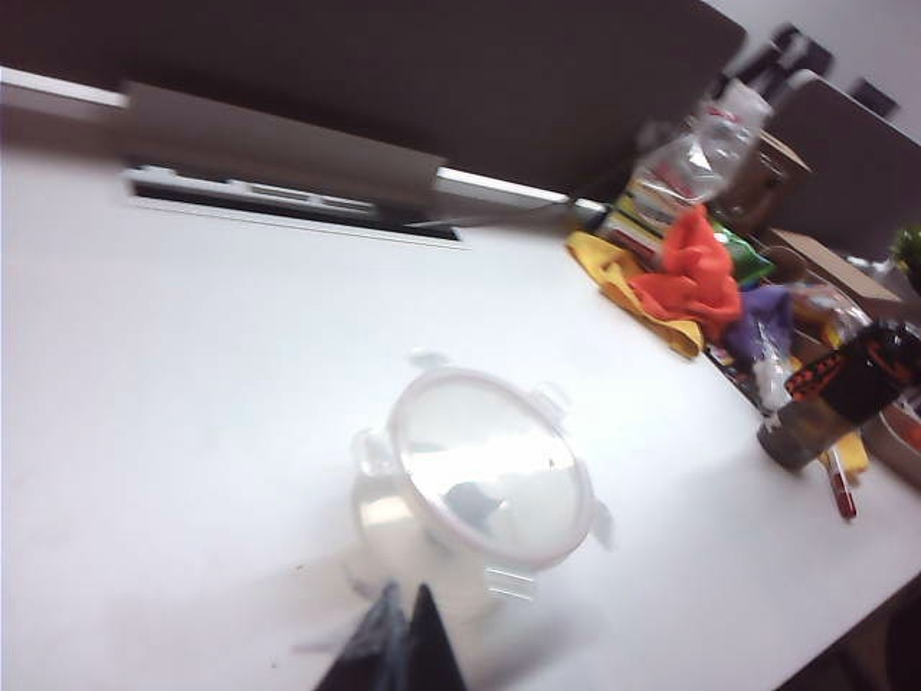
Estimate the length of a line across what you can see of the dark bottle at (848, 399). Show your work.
Real size ~ 8.7 cm
Edge pixels: (819, 359), (864, 421)
Size in the image = sqrt((864 - 819)**2 + (421 - 359)**2) = 77 px
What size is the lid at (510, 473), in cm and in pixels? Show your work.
Real size ~ 15.5 cm
Edge pixels: (390, 420), (592, 510)
Size in the image = sqrt((592 - 390)**2 + (510 - 420)**2) = 221 px
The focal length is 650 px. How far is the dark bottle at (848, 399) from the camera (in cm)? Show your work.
Distance from the camera = focal length * real size / size in the image = 650 * 8.7 / 77 = 73.4 cm
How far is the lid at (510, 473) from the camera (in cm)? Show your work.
Distance from the camera = focal length * real size / size in the image = 650 * 15.5 / 221 = 45.6 cm
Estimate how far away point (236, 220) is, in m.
0.615
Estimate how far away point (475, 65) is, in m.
0.755
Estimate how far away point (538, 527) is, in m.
0.436
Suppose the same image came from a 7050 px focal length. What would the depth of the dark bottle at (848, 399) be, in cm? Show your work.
Distance from the camera = focal length * real size / size in the image = 7050 * 8.7 / 77 = 796.6 cm
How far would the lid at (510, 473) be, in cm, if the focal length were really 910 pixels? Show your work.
Distance from the camera = focal length * real size / size in the image = 910 * 15.5 / 221 = 63.8 cm
